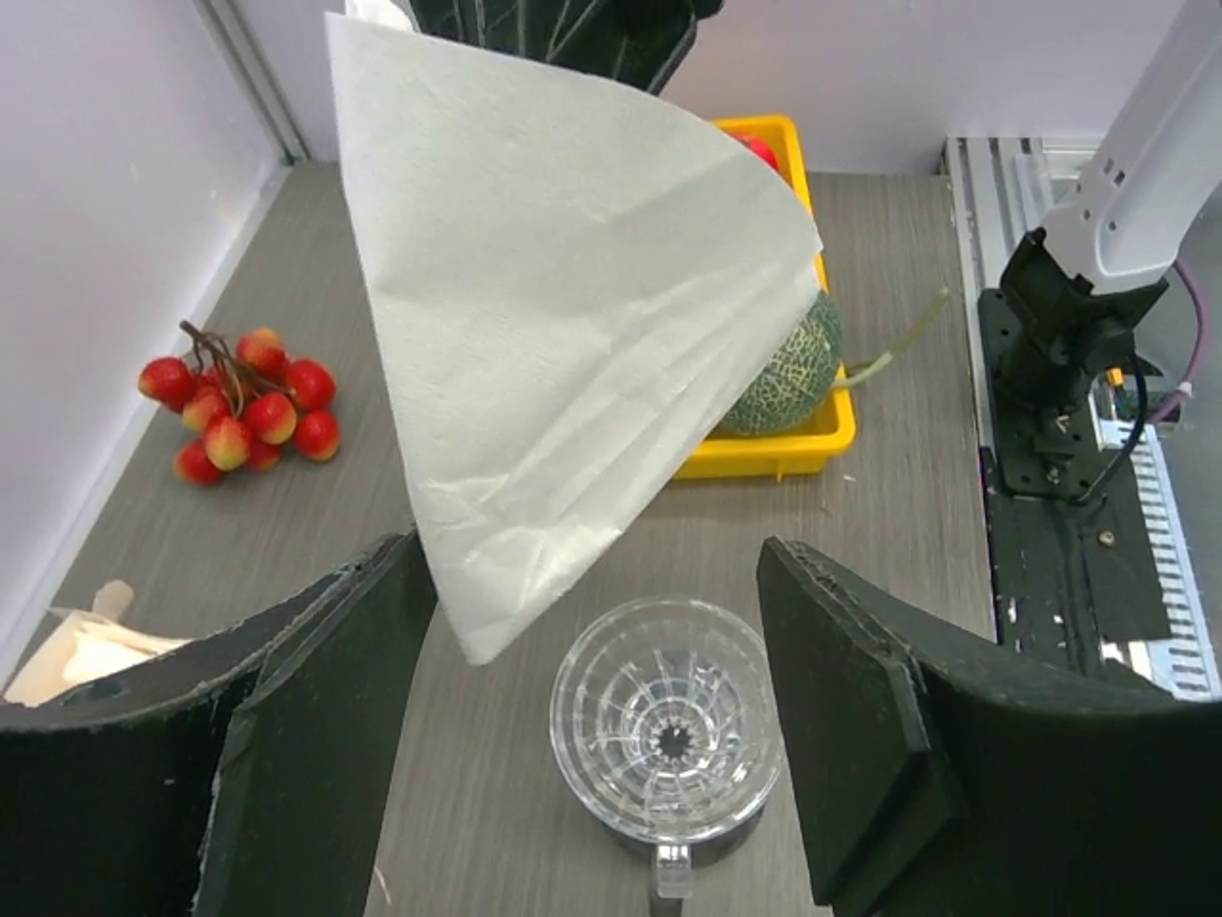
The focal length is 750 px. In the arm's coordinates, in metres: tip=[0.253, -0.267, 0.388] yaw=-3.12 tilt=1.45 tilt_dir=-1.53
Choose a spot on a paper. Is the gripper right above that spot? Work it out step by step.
Paper: pixel (587, 268)
Spot straight below the gripper: (595, 554)
Error right in the picture ≈ 0.006 m
Error up in the picture ≈ 0.024 m
Picture right, in the arm's axes = (cos(yaw), sin(yaw)) = (cos(-3.12), sin(-3.12)) = (-1.000, -0.022)
Picture up, in the arm's axes = (-sin(yaw), cos(yaw)) = (0.022, -1.000)
Move = error right × picture right + error up × picture up = 0.006 × (-1.000, -0.022) + 0.024 × (0.022, -1.000) = (-0.005, -0.024) m
New position = tip + move = (0.253, -0.267) + (-0.005, -0.024) = (0.248, -0.291) m
Distance to move = √((-0.005)² + (-0.024)²) = 0.025 m
Lined up (within 0.02 m)? 0.025 ≥ 0.02, so no
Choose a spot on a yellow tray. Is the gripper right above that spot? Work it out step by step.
Yellow tray: pixel (804, 449)
Spot straight below the gripper: (595, 554)
Error right in the picture ≈ 0.100 m
Error up in the picture ≈ 0.220 m
Picture right, in the arm's axes = (cos(yaw), sin(yaw)) = (cos(-3.12), sin(-3.12)) = (-1.000, -0.022)
Picture up, in the arm's axes = (-sin(yaw), cos(yaw)) = (0.022, -1.000)
Move = error right × picture right + error up × picture up = 0.100 × (-1.000, -0.022) + 0.220 × (0.022, -1.000) = (-0.095, -0.222) m
New position = tip + move = (0.253, -0.267) + (-0.095, -0.222) = (0.158, -0.489) m
Distance to move = √((-0.095)² + (-0.222)²) = 0.241 m
Lined up (within 0.02 m)? 0.241 ≥ 0.02, so no
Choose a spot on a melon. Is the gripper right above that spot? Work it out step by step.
Melon: pixel (787, 392)
Spot straight below the gripper: (595, 554)
Error right in the picture ≈ 0.085 m
Error up in the picture ≈ 0.229 m
Picture right, in the arm's axes = (cos(yaw), sin(yaw)) = (cos(-3.12), sin(-3.12)) = (-1.000, -0.022)
Picture up, in the arm's axes = (-sin(yaw), cos(yaw)) = (0.022, -1.000)
Move = error right × picture right + error up × picture up = 0.085 × (-1.000, -0.022) + 0.229 × (0.022, -1.000) = (-0.080, -0.231) m
New position = tip + move = (0.253, -0.267) + (-0.080, -0.231) = (0.173, -0.498) m
Distance to move = √((-0.080)² + (-0.231)²) = 0.244 m
Lined up (within 0.02 m)? 0.244 ≥ 0.02, so no
